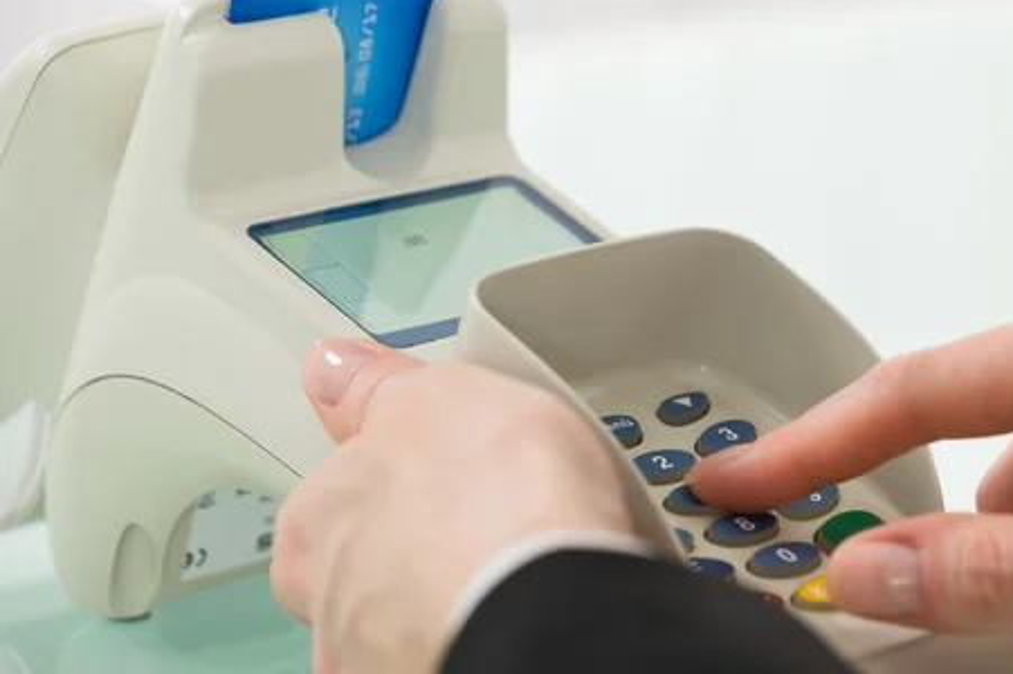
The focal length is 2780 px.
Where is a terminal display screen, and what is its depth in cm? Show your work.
Pixel: (421, 250)
Edges: (295, 272), (596, 237)
Size in the image = √((596 − 295)² + (272 − 237)²) = 303 px
True size ≈ 7.0 cm
Depth = focal length × true size / size in the image = 2780 × 7.0 / 303 = 64.2 cm
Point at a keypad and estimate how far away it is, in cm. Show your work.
Pixel: (731, 533)
Edges: (618, 410), (832, 600)
Size in the image = √((832 − 618)² + (600 − 410)²) = 286 px
True size ≈ 5.5 cm
Depth = focal length × true size / size in the image = 2780 × 5.5 / 286 = 53.5 cm
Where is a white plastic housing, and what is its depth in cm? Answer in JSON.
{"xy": [225, 293], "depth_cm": 62.1}
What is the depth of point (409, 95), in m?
0.680
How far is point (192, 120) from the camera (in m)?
0.631
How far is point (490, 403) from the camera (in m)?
0.507
